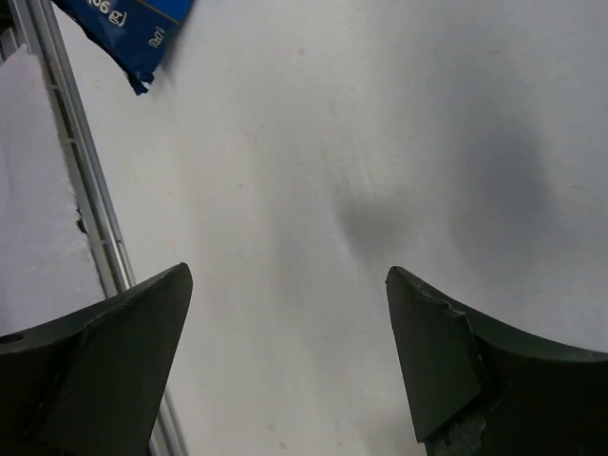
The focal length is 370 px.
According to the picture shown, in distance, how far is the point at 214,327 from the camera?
28.2 cm

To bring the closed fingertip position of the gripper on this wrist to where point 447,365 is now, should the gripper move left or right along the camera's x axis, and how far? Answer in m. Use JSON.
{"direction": "right", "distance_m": 0.041}

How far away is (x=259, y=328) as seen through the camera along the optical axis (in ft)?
0.86

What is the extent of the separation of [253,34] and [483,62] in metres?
0.13

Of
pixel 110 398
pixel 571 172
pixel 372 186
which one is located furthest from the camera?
pixel 372 186

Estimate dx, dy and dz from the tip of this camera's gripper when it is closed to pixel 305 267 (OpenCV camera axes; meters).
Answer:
(0.007, 0.005, 0.086)

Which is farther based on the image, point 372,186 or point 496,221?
point 372,186

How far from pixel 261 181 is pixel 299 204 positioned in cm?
3.0

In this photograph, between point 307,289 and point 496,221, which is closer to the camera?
point 496,221

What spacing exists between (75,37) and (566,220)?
14.27 inches

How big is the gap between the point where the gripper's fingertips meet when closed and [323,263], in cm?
8.1

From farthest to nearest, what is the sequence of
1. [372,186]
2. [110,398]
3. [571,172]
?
[372,186]
[571,172]
[110,398]

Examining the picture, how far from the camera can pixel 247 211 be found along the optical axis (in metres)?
0.25

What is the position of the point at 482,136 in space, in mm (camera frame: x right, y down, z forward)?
(85, -47, 177)

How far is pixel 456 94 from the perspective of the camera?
0.585ft

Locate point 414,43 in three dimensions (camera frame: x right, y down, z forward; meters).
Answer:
(0.055, -0.094, 0.183)

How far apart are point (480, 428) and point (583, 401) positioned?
1.12 inches

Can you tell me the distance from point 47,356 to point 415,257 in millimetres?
172

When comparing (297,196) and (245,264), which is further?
(245,264)

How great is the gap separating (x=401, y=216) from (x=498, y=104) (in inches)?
2.75

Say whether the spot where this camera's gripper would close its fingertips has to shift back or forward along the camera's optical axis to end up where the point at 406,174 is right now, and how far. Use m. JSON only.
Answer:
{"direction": "forward", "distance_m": 0.047}

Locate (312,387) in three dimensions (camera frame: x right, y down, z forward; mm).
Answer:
(5, 103, 249)

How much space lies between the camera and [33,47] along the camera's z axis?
327mm

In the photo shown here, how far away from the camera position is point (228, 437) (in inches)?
11.67

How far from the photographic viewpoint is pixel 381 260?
0.692 feet

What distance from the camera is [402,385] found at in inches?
8.60

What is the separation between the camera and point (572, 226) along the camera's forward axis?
0.546ft
